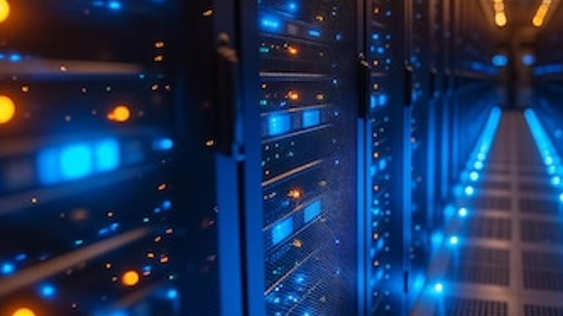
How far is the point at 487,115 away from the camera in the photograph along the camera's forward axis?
1185 centimetres

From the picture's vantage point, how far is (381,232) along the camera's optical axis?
228cm

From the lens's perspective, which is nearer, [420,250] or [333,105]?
[333,105]

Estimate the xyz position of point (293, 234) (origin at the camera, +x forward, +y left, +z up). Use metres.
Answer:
(1.37, -0.04, -0.20)

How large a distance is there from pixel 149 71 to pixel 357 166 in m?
1.00

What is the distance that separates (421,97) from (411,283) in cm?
119

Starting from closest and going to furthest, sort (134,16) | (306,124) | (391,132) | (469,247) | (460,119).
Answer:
1. (134,16)
2. (306,124)
3. (391,132)
4. (469,247)
5. (460,119)

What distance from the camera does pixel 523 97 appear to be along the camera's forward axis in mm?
18386

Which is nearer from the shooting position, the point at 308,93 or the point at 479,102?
the point at 308,93

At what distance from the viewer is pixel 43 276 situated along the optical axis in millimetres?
768

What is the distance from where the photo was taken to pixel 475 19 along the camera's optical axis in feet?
25.7

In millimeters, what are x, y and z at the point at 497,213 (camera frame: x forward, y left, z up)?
(4719, -2068, -539)

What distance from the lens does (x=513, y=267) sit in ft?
11.2

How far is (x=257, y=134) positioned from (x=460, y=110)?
5.00 metres

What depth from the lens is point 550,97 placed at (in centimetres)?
907

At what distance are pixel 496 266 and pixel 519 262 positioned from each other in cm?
19

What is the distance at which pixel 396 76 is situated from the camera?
2.45 metres

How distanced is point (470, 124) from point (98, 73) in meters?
6.98

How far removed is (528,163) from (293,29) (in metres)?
6.83

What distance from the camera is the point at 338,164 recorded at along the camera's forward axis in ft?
5.50

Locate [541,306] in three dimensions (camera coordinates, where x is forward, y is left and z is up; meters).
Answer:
(2.84, -1.51, -0.87)

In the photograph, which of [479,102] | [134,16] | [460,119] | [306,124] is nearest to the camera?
[134,16]

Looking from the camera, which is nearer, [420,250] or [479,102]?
[420,250]
